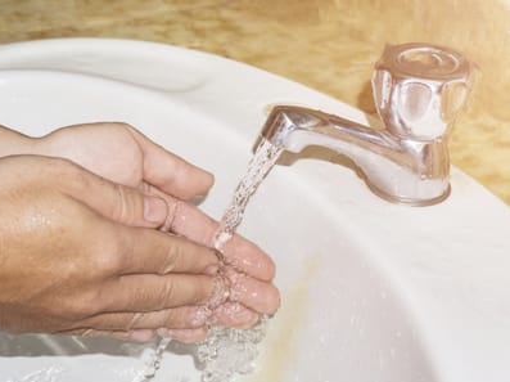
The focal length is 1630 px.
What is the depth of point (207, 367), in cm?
108.4
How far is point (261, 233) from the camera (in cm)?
105.1
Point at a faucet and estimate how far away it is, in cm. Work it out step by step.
Location: (404, 131)
Endpoints: (278, 147), (470, 85)
Size in pixels = √((470 − 278)² + (147 − 85)²) = 202 px
Actual size ≈ 11.7 cm
Depth = focal length × actual size / size in pixels = 1630 × 11.7 / 202 = 94.4 cm
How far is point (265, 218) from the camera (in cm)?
104.4
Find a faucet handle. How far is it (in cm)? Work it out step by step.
Location: (420, 89)
Endpoints: (388, 130), (451, 50)
Size in pixels = √((451 − 388)² + (130 − 50)²) = 102 px
Actual size ≈ 5.7 cm
Depth = focal length × actual size / size in pixels = 1630 × 5.7 / 102 = 91.1 cm
